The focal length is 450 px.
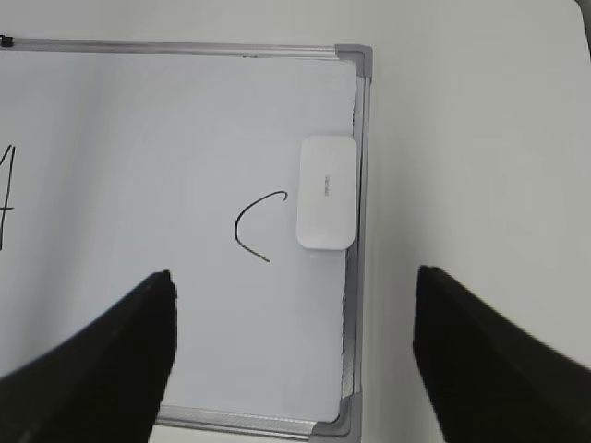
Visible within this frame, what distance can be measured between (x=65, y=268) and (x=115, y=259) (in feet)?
0.186

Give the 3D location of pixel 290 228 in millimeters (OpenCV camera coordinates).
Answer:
(-8, 26, 496)

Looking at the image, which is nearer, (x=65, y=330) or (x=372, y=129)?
(x=65, y=330)

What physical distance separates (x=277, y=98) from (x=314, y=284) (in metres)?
0.235

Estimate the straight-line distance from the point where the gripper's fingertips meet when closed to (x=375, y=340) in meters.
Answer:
0.362

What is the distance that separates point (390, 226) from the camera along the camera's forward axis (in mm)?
496

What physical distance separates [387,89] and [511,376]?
51.6cm

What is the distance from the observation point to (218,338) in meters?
0.463

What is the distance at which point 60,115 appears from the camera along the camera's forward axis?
22.57 inches

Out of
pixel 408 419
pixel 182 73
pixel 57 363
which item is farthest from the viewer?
pixel 182 73

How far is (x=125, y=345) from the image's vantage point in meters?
0.087

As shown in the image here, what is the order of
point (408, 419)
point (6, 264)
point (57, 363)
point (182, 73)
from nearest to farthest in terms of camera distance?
point (57, 363) → point (408, 419) → point (6, 264) → point (182, 73)

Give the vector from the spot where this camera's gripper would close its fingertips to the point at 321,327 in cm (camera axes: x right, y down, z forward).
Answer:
(2.6, 9.8, 33.6)

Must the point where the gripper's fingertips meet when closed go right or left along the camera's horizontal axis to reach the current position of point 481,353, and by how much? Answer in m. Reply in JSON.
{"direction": "right", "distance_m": 0.035}

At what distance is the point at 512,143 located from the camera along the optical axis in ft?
1.702

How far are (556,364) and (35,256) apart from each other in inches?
21.62

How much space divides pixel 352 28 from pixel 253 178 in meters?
0.243

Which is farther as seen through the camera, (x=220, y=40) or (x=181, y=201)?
(x=220, y=40)

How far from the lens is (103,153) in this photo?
1.804ft

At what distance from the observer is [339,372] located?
441mm

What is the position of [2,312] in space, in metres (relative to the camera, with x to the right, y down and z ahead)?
(-0.317, 0.116, 0.490)

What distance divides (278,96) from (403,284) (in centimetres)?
26.9

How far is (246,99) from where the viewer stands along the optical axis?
56.1 cm

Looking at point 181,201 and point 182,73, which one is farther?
point 182,73

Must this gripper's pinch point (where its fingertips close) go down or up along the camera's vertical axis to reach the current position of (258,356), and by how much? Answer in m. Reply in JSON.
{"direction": "down", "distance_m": 0.126}

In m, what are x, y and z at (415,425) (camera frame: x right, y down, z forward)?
(0.110, 0.207, 0.427)

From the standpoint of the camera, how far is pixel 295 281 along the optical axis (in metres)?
0.475
